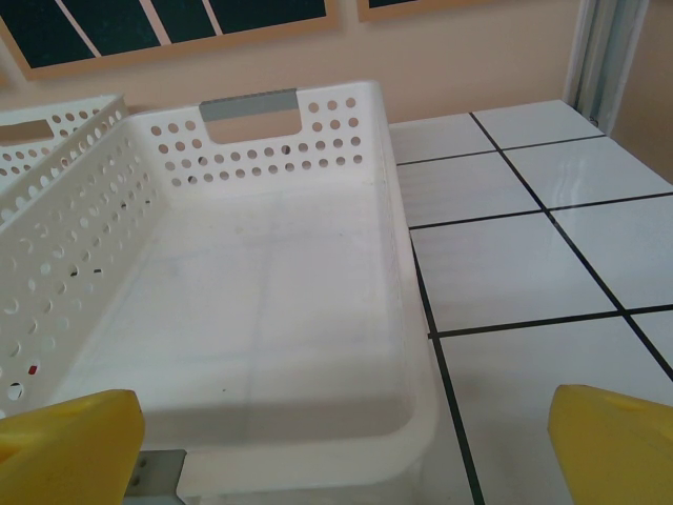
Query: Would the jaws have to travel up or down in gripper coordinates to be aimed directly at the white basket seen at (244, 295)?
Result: Down
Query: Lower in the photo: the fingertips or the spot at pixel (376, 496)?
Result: The spot at pixel (376, 496)
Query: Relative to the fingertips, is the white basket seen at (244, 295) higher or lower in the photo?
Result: Higher
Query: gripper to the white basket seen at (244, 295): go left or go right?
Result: Left
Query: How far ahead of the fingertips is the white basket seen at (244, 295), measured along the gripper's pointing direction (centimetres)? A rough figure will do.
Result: 16 cm
